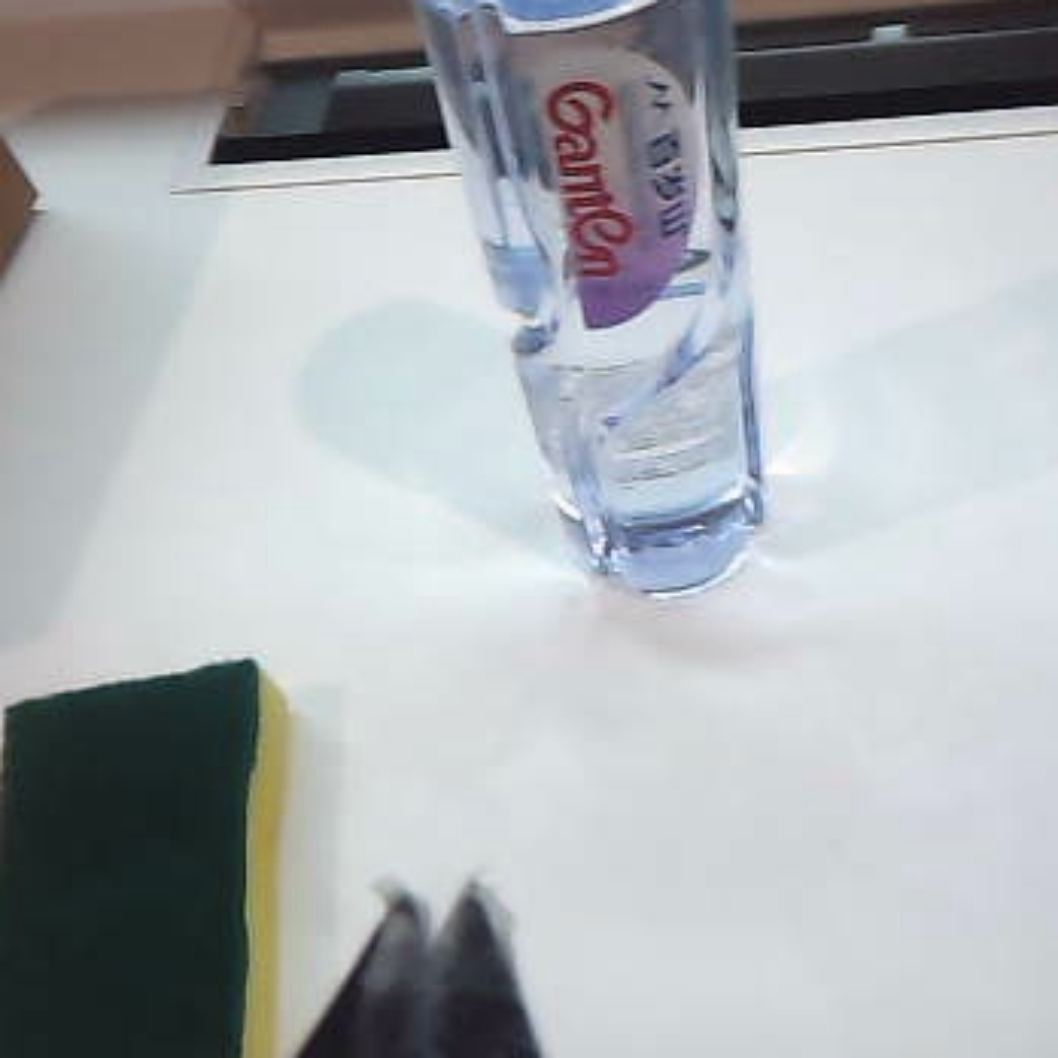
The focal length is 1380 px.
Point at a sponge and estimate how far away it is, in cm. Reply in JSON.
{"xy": [126, 874], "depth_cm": 34.3}
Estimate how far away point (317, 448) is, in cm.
45.7
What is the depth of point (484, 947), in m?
0.345
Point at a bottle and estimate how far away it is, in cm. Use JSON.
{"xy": [606, 165], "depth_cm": 27.2}
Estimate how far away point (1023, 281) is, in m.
0.457
